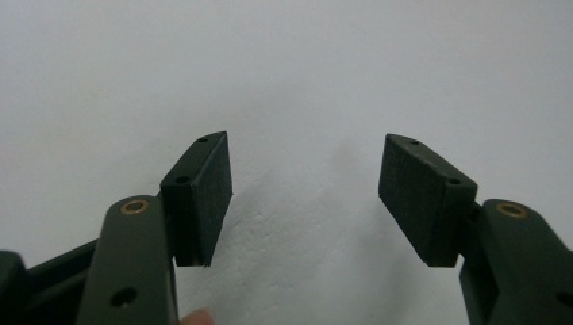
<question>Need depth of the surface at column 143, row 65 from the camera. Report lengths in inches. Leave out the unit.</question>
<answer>6.3</answer>
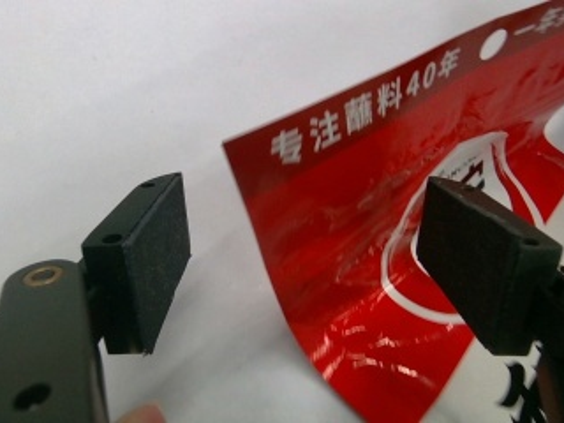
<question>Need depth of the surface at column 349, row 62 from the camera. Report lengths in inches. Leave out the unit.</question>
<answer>7.6</answer>
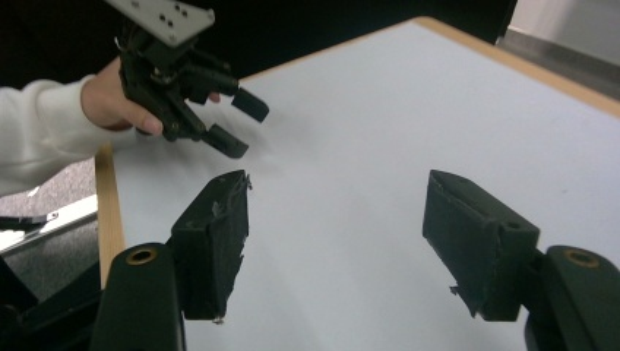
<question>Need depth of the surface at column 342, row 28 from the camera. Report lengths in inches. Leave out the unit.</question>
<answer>35.5</answer>
